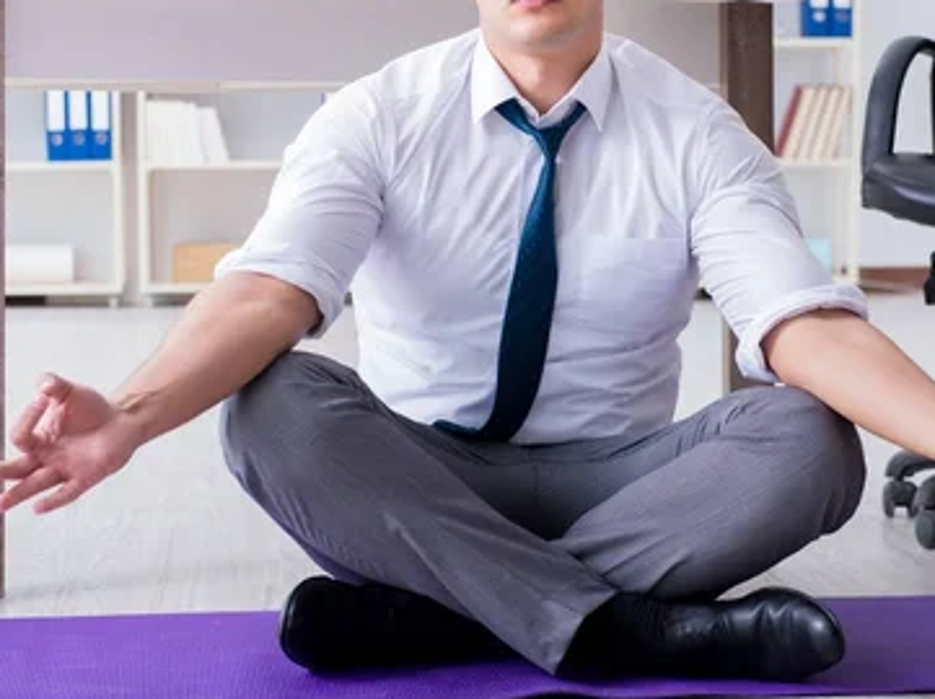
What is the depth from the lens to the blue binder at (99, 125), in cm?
646.5
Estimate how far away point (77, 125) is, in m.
6.445
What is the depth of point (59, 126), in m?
6.441
